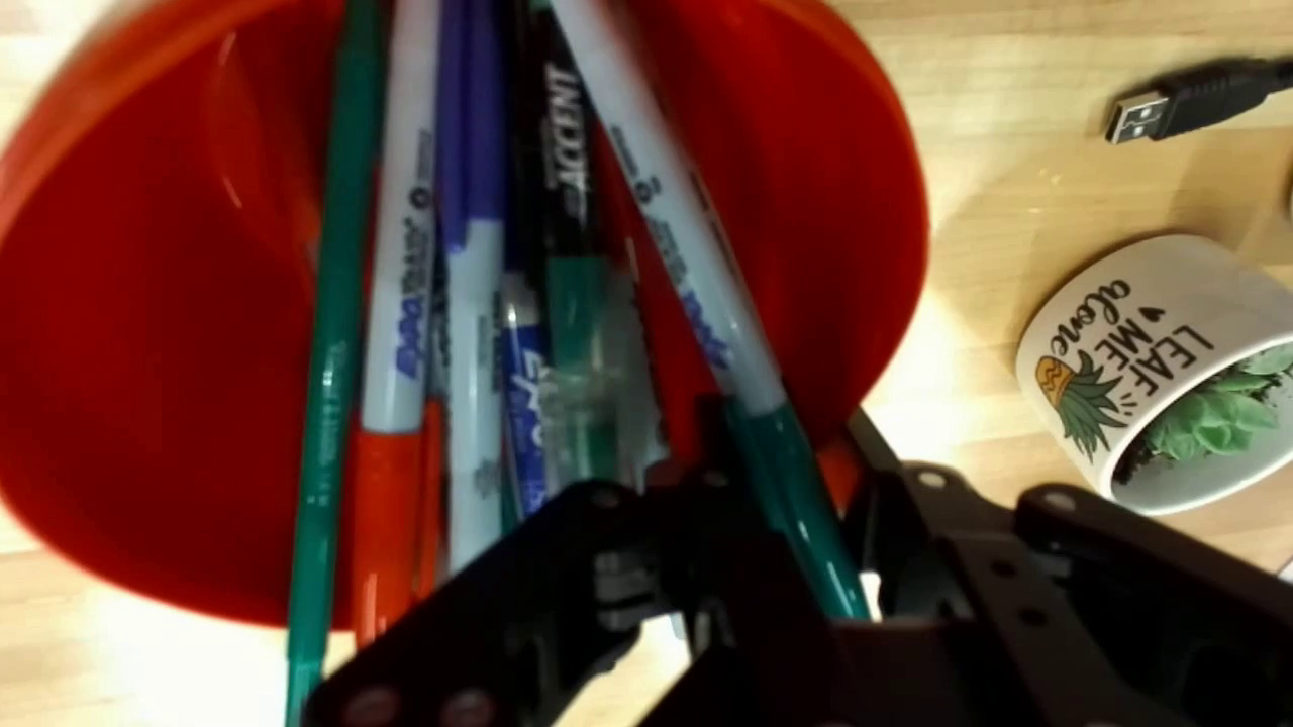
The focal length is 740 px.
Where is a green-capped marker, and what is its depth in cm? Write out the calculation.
Position in the image: (677, 231)
Edge pixels: (688, 318), (748, 293)
Size in the image = √((748 − 688)² + (318 − 293)²) = 65 px
Actual size ≈ 1.2 cm
Depth = focal length × actual size / size in the image = 740 × 1.2 / 65 = 13.7 cm
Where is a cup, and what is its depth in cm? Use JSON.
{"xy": [130, 403], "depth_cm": 14.2}
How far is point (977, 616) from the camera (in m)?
0.089
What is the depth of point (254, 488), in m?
0.155
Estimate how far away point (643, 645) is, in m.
0.362
